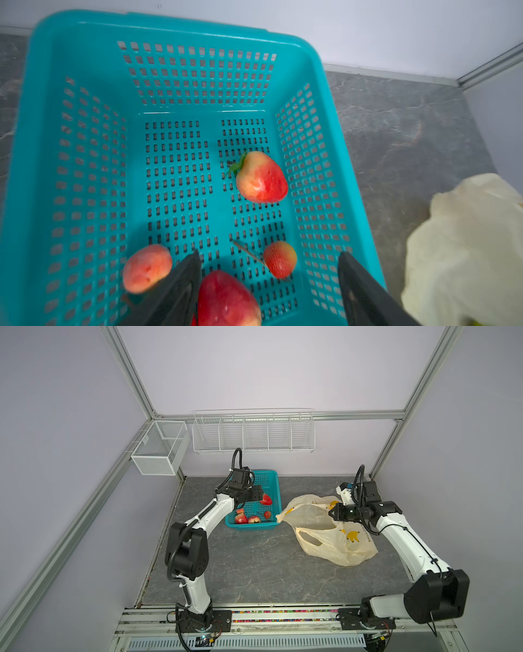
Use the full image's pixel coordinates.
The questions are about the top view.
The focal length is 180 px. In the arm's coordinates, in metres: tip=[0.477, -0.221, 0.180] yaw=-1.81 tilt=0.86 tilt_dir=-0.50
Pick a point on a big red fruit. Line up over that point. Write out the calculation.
Big red fruit: pixel (226, 299)
Spot straight below the gripper: (227, 247)
Gap right in the picture ≈ -0.002 m
Gap up in the picture ≈ -0.044 m
Picture right, in the arm's axes = (cos(yaw), sin(yaw)) = (cos(-1.81), sin(-1.81)) = (-0.237, -0.972)
Picture up, in the arm's axes = (-sin(yaw), cos(yaw)) = (0.972, -0.237)
Move = gap right * picture right + gap up * picture up = -0.002 * (-0.237, -0.972) + (-0.044) * (0.972, -0.237) = (-0.042, 0.012) m
New position = tip + move = (0.477, -0.221) + (-0.042, 0.012) = (0.435, -0.209) m
Length of the move = sqrt((-0.042)^2 + 0.012^2) = 0.044 m
Lined up before the move (within 0.02 m)? 0.044 >= 0.02, so no
